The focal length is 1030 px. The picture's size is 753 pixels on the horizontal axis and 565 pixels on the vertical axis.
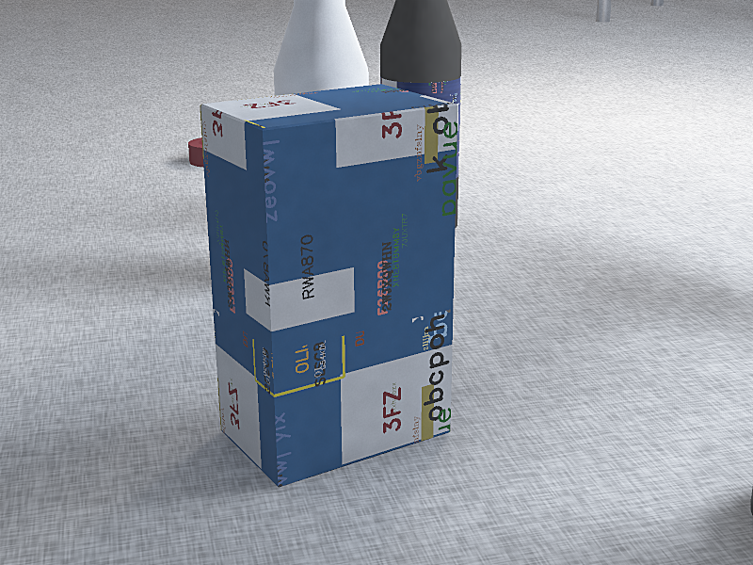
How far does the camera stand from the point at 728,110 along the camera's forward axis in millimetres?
1229

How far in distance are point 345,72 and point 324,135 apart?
9.23 inches

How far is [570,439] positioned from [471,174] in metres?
0.496

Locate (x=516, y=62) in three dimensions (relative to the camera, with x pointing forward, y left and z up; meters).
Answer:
(1.592, -0.216, 0.339)

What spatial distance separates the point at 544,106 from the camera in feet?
4.121

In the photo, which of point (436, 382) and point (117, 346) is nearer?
point (436, 382)

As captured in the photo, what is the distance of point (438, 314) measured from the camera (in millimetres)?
467

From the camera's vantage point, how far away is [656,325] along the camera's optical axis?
0.616 m

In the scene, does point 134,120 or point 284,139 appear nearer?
point 284,139

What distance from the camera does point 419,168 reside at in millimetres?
437

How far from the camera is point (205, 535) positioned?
415 millimetres

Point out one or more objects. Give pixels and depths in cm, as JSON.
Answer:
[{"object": "box", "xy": [331, 273], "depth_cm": 42.9}]

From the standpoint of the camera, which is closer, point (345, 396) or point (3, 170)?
point (345, 396)

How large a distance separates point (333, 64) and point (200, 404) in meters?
0.230

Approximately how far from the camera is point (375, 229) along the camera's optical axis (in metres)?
0.434

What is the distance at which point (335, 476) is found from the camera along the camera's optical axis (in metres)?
0.456

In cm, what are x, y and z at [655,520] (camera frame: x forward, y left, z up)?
(42.3, -11.4, -9.7)

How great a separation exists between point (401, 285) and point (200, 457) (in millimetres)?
123
